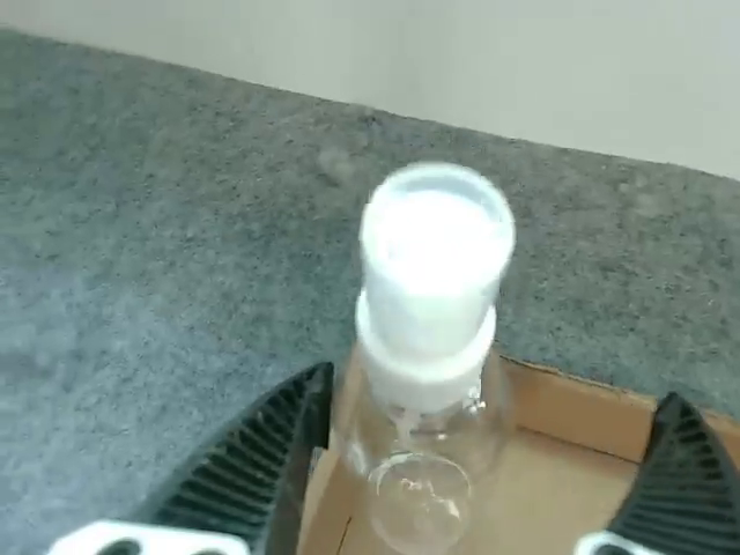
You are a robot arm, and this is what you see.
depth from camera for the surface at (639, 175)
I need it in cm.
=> Depth: 25.7 centimetres.
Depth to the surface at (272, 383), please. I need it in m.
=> It's 0.213 metres away.
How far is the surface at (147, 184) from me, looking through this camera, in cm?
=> Estimated at 28.2 centimetres.
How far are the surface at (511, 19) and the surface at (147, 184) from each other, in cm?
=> ~20.1 centimetres
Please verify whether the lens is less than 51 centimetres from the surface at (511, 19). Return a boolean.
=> True
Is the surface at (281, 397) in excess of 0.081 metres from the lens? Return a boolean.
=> True
